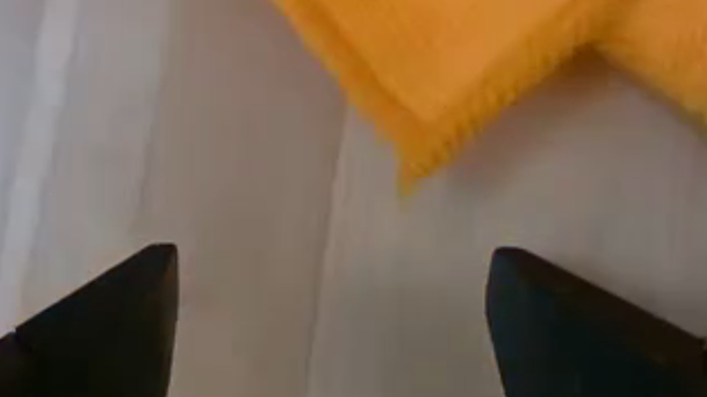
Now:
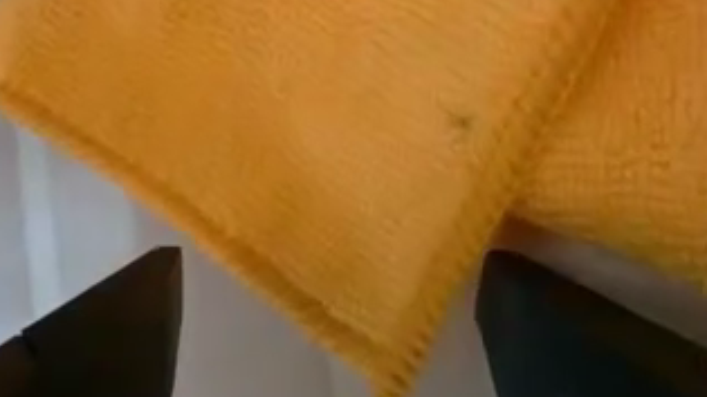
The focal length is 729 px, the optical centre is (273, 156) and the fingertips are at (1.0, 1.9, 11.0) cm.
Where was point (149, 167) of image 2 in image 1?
out of view
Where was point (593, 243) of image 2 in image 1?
[655, 90]
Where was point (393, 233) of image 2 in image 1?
[470, 25]
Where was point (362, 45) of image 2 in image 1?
out of view
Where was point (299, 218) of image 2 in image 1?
out of view
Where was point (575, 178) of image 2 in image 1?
[672, 24]
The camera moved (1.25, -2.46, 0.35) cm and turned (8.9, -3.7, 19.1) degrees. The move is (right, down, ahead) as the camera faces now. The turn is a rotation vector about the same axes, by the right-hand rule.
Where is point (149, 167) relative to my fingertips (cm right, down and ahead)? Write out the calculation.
Same point in image 1: out of view, so can't triangulate
Depth ≈ 12.2 cm
Right of the camera = (x − centre x) × depth ÷ focal length = (149 − 273) × 12.2 ÷ 729 = -2.1 cm
Down from the camera = (y − centre y) × depth ÷ focal length = (167 − 156) × 12.2 ÷ 729 = 0.2 cm
From the fingertips = (right, down, depth) − fingertips = (-2.1, 0.2, 12.2) − (1.0, 1.9, 11.0) = (-3.1, -1.7, 1.2) cm
Is that point where the fingertips would close? no
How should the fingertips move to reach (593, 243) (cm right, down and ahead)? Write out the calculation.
Same point in image 1: (655, 90)
Lens distortion: small
Corrected for the turn = (655, 90) rotated by (-8.9, 3.7, -19.1) degrees = (685, 69)
Disparity in y = 69 − 243 = -174 px
Pixels from centre = 69 − 156 = -87 px
Depth = (focal length × move down − pixels from centre × move ahead) ÷ disparity = (729 × (-2.46) − (-87) × 0.35) ÷ (-174) = (-1793.34 − (-30.45)) ÷ (-174) = -1762.89 ÷ (-174) = 10.1 cm
Right of the camera = (x − centre x) × depth ÷ focal length = (593 − 273) × 10.1 ÷ 729 = 4.4 cm
Down from the camera = (y − centre y) × depth ÷ focal length = (243 − 156) × 10.1 ÷ 729 = 1.2 cm
From the fingertips = (right, down, depth) − fingertips = (4.4, 1.2, 10.1) − (1.0, 1.9, 11.0) = (3.4, -0.7, -0.9) cm
Is that point where the fingertips would close? maybe
